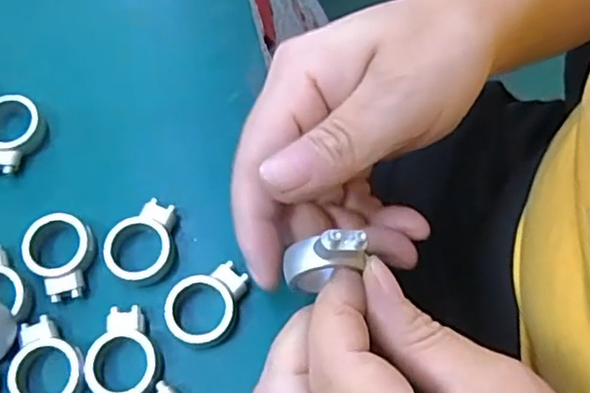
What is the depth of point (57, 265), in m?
0.238
